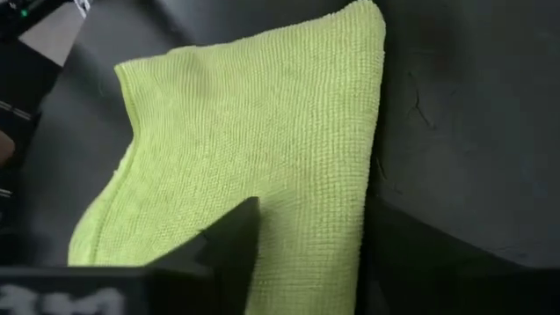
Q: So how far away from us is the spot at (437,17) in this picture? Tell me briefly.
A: It's 127 millimeters away.
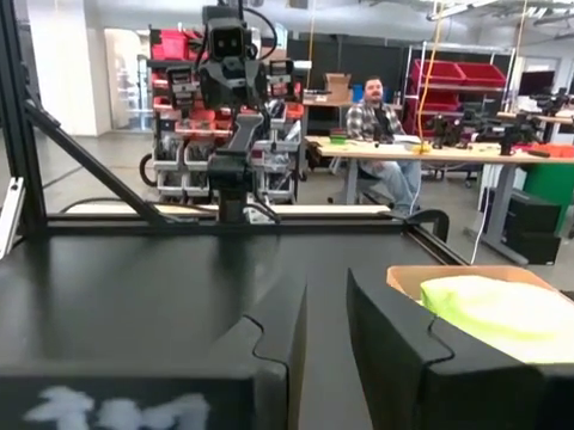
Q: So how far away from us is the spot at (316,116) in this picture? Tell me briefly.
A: It's 4436 millimeters away.
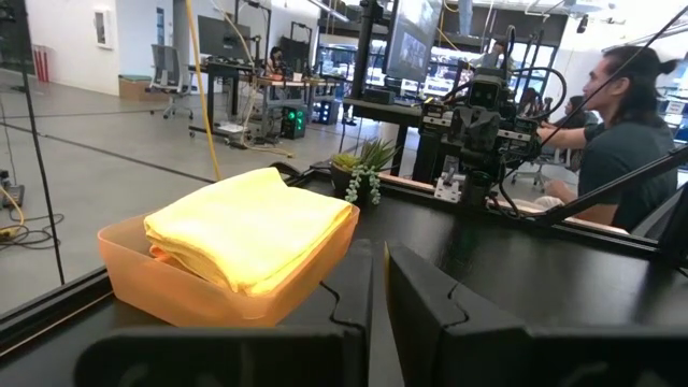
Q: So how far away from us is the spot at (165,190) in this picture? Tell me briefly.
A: It's 2687 millimeters away.
